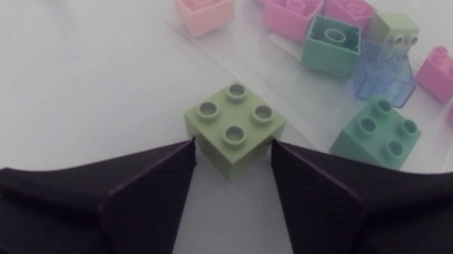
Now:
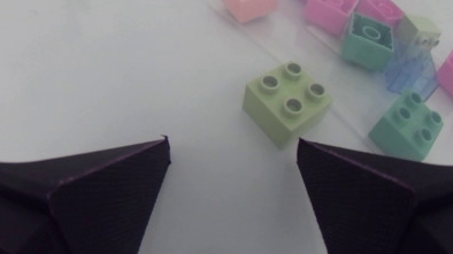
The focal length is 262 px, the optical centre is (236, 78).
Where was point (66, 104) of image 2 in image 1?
[27, 125]
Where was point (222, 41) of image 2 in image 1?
[176, 58]
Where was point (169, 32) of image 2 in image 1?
[126, 51]
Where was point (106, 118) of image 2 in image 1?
[60, 139]
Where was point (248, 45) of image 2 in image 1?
[203, 59]
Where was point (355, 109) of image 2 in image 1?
[318, 123]
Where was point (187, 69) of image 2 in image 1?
[138, 88]
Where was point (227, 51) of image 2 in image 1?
[180, 67]
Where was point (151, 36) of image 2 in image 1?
[108, 56]
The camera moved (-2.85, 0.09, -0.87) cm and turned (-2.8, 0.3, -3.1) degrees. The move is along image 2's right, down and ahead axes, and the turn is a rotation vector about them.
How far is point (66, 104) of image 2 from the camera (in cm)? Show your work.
Same point in image 1: (27, 125)
Lens distortion: too large to triangulate
Depth ≈ 12.7 cm
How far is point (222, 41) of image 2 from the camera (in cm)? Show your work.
Same point in image 1: (176, 58)
Lens distortion: small
Without the rotation = (176, 58) rotated by (2.8, -0.3, 3.1) degrees = (176, 42)
Disparity in x = 176 − 222 = -46 px
Pixels from centre = 176 − 236 = -60 px
Depth = (focal length × move right − pixels from centre × move ahead) / disparity = (262 × (-2.85) − (-60) × (-0.87)) / (-46) = (-746.7 − 52.2) / (-46) = -798.9 / (-46) = 17.4 cm
